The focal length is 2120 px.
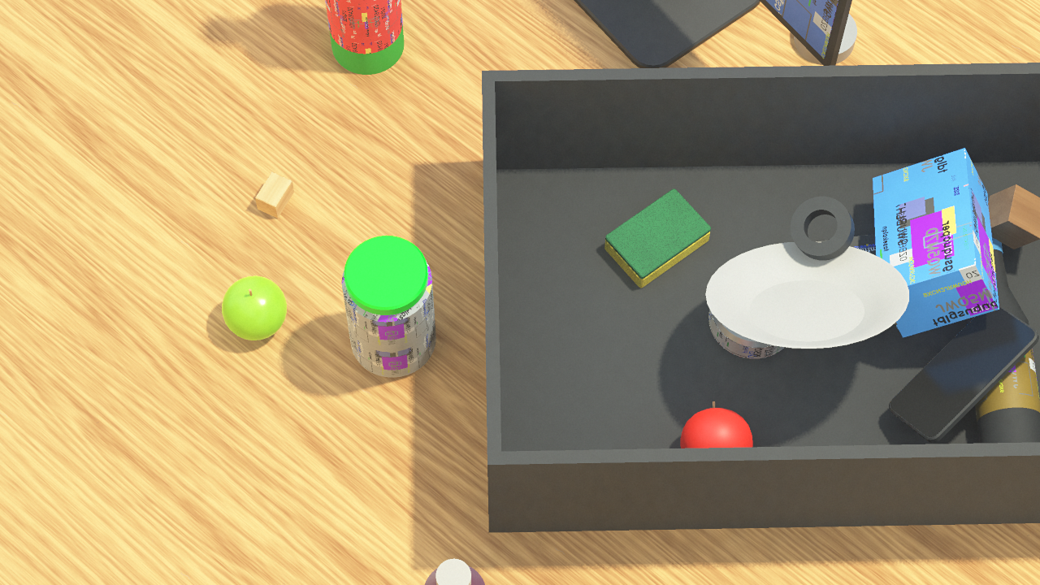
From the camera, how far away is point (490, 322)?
188.2 cm

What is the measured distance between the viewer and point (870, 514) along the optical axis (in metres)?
1.952

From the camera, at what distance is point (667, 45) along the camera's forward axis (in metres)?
2.203

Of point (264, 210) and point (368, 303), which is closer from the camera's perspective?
point (368, 303)

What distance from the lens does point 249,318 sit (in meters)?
2.015

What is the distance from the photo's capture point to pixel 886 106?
2049 millimetres

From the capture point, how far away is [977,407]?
1994 millimetres

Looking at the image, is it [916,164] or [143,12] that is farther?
[143,12]

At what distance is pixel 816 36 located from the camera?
2.016 metres

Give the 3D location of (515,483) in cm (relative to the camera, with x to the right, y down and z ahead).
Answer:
(-0.4, 16.8, 186.3)

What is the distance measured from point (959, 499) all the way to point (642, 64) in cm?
57.3

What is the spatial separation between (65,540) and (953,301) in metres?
0.854

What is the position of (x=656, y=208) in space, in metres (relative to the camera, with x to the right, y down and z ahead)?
(0.135, -0.083, 2.095)

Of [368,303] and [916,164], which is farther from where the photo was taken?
[916,164]

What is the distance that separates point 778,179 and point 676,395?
263 mm

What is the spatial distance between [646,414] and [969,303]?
1.053 feet

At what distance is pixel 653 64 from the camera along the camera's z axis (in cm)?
219.3

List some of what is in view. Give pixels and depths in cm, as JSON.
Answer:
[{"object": "jar", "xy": [389, 306], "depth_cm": 191.2}, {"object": "phone", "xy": [963, 373], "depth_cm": 197.7}]
